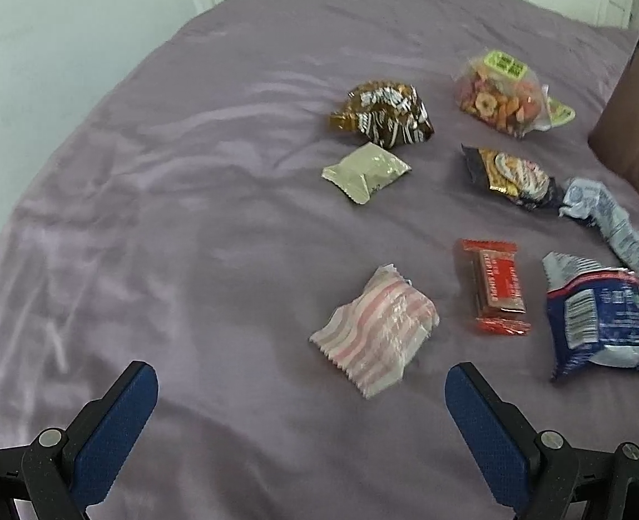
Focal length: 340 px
> Which has the larger depth value, the brown foil bag located at (382, 112) or the pale green packet located at (366, 171)?
the brown foil bag
> Of the pink-striped packet located at (374, 330) and the purple bedspread located at (184, 235), which is a longer way from the camera?
the purple bedspread
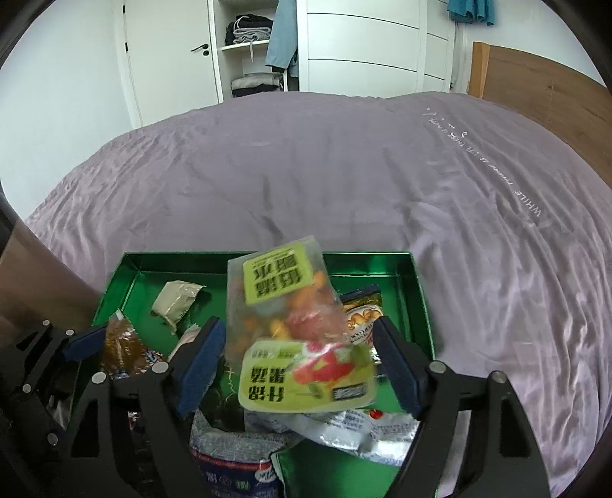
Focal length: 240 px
> Which has the larger depth value, the spot at pixel (436, 291) or the fruit bag located at (295, 337)?
the spot at pixel (436, 291)
> Of the spot at pixel (212, 308) and the spot at pixel (182, 109), which is a longer way from the camera?
the spot at pixel (182, 109)
